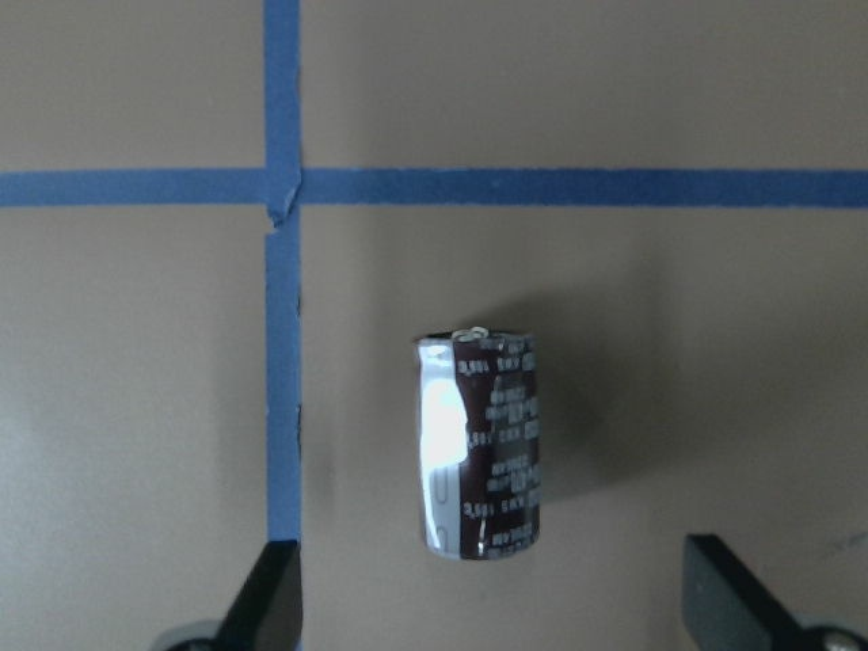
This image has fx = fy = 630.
The distance from the camera to the capacitor seen at 478,427 is 14.2cm.
In the camera picture, the vertical way to aim at the capacitor seen at 478,427 is up.
The sideways correction needed to align the end effector with the capacitor seen at 478,427 is 0.3cm to the left.
